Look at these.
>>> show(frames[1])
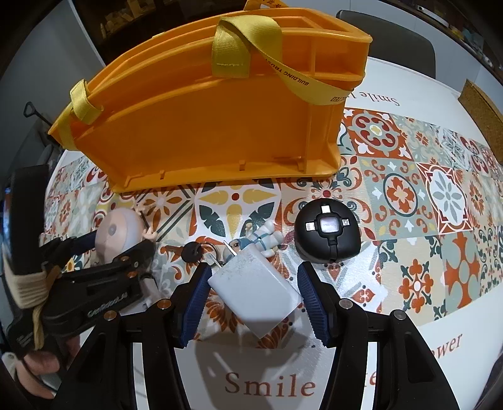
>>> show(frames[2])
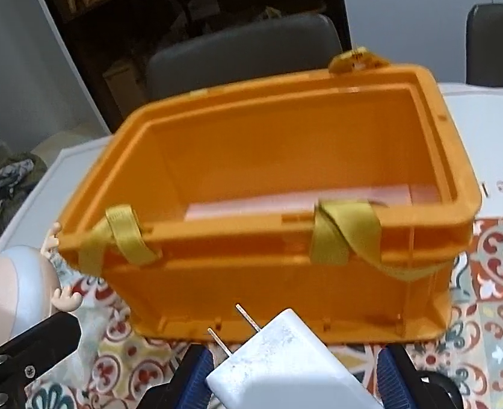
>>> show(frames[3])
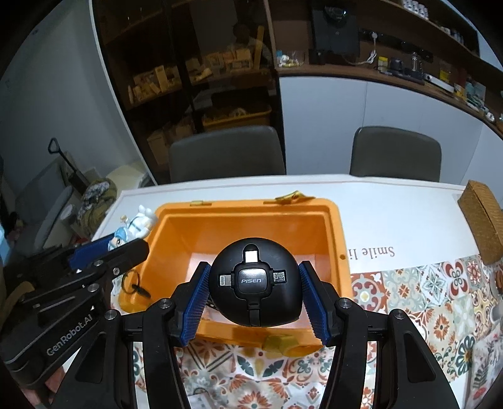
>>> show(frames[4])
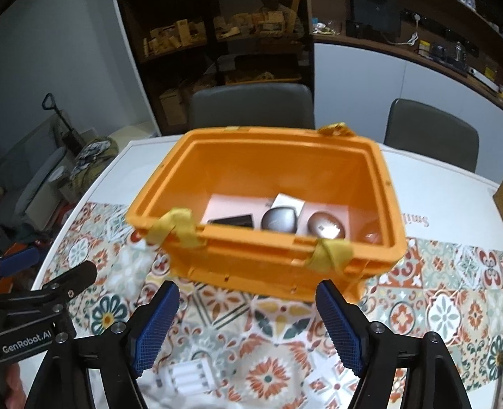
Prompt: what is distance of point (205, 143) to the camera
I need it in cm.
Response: ~32.6 cm

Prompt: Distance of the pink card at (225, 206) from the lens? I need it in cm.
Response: ~39.1 cm

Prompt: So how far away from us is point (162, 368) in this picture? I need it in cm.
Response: ~20.6 cm

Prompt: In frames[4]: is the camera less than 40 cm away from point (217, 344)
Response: Yes

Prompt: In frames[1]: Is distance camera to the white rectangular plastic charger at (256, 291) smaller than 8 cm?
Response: No

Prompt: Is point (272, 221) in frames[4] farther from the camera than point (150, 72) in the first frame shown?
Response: Yes

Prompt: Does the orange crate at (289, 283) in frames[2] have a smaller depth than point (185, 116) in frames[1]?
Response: No

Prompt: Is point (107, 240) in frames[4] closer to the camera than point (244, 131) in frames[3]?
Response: Yes

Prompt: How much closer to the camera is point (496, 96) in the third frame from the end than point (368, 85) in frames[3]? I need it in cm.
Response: 11.5 cm

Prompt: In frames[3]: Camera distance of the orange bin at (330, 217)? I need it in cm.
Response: ~24.8 cm

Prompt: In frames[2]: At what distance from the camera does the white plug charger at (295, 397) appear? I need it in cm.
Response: ~9.4 cm

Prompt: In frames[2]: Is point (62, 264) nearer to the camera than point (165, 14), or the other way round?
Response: Point (62, 264)

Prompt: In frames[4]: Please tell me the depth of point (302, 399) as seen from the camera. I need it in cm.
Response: ~18.0 cm

